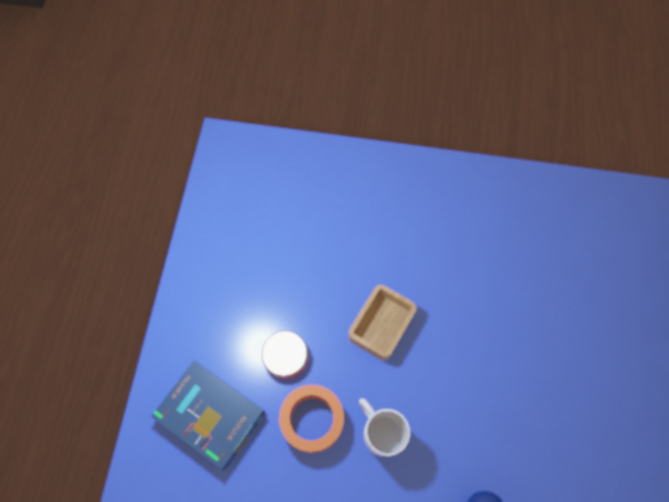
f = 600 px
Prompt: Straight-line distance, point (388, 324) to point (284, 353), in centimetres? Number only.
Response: 20.5

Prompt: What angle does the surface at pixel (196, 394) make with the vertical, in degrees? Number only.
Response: 90

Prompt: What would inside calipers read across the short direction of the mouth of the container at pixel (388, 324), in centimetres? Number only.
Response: 7.0

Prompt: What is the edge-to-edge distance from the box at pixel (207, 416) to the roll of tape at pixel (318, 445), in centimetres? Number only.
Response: 3.0

